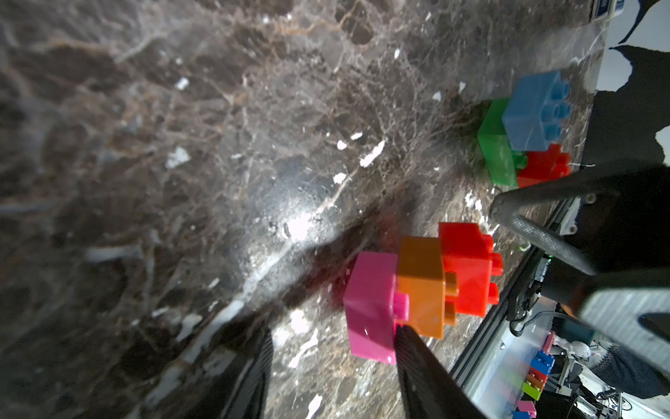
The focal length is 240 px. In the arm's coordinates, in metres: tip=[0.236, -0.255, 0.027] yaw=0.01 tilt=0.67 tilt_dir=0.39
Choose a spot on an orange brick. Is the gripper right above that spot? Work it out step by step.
Orange brick: at (422, 282)
Where the gripper would land: (308, 313)
Error right in the picture ≈ 0.034 m
Error up in the picture ≈ 0.019 m
Picture right, in the arm's axes = (cos(yaw), sin(yaw)) = (cos(0.01), sin(0.01)) = (1.000, 0.010)
Picture up, in the arm's axes = (-sin(yaw), cos(yaw)) = (-0.010, 1.000)
Move = error right * picture right + error up * picture up = 0.034 * (1.000, 0.010) + 0.019 * (-0.010, 1.000) = (0.034, 0.019) m
Target = tip + move = (0.236, -0.255) + (0.034, 0.019) = (0.270, -0.236) m
Distance to move = sqrt(0.034^2 + 0.019^2) = 0.039 m
Lined up (within 0.02 m)? 0.039 >= 0.02, so no
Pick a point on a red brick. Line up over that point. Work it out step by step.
Red brick: at (542, 167)
Where the gripper would land: (308, 313)
Error right in the picture ≈ 0.192 m
Error up in the picture ≈ 0.054 m
Picture right, in the arm's axes = (cos(yaw), sin(yaw)) = (cos(0.01), sin(0.01)) = (1.000, 0.010)
Picture up, in the arm's axes = (-sin(yaw), cos(yaw)) = (-0.010, 1.000)
Move = error right * picture right + error up * picture up = 0.192 * (1.000, 0.010) + 0.054 * (-0.010, 1.000) = (0.191, 0.056) m
Target = tip + move = (0.236, -0.255) + (0.191, 0.056) = (0.427, -0.199) m
Distance to move = sqrt(0.191^2 + 0.056^2) = 0.199 m
Lined up already (within 0.02 m)? 0.199 >= 0.02, so no
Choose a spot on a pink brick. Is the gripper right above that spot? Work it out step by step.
Pink brick: at (369, 308)
Where the gripper would land: (308, 313)
Error right in the picture ≈ 0.014 m
Error up in the picture ≈ 0.011 m
Picture right, in the arm's axes = (cos(yaw), sin(yaw)) = (cos(0.01), sin(0.01)) = (1.000, 0.010)
Picture up, in the arm's axes = (-sin(yaw), cos(yaw)) = (-0.010, 1.000)
Move = error right * picture right + error up * picture up = 0.014 * (1.000, 0.010) + 0.011 * (-0.010, 1.000) = (0.014, 0.011) m
Target = tip + move = (0.236, -0.255) + (0.014, 0.011) = (0.250, -0.244) m
Distance to move = sqrt(0.014^2 + 0.011^2) = 0.018 m
Lined up (within 0.02 m)? 0.018 < 0.02, so yes
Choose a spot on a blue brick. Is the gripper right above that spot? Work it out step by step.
Blue brick: at (532, 112)
Where the gripper would land: (308, 313)
Error right in the picture ≈ 0.136 m
Error up in the picture ≈ 0.087 m
Picture right, in the arm's axes = (cos(yaw), sin(yaw)) = (cos(0.01), sin(0.01)) = (1.000, 0.010)
Picture up, in the arm's axes = (-sin(yaw), cos(yaw)) = (-0.010, 1.000)
Move = error right * picture right + error up * picture up = 0.136 * (1.000, 0.010) + 0.087 * (-0.010, 1.000) = (0.135, 0.088) m
Target = tip + move = (0.236, -0.255) + (0.135, 0.088) = (0.371, -0.167) m
Distance to move = sqrt(0.135^2 + 0.088^2) = 0.161 m
Lined up (within 0.02 m)? 0.161 >= 0.02, so no
